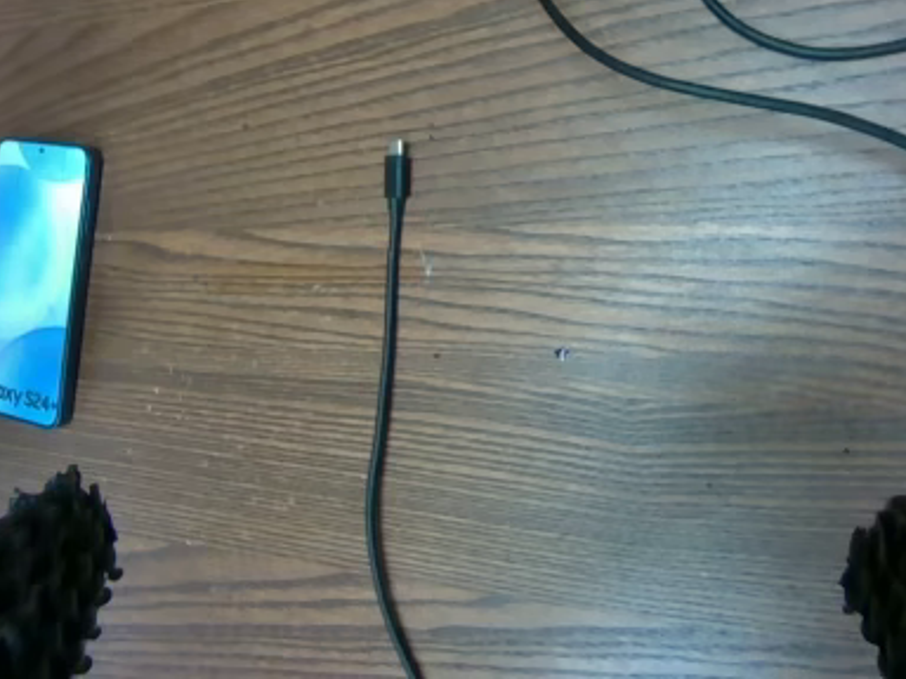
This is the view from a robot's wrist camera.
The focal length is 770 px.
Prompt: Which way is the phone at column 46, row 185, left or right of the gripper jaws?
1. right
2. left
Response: 2

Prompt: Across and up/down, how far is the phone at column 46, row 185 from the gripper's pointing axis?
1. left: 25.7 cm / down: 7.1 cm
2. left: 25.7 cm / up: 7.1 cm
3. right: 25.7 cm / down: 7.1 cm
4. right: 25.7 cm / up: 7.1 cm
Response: 1

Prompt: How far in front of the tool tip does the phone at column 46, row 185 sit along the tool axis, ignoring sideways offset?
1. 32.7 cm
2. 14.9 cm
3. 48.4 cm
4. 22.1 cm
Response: 1

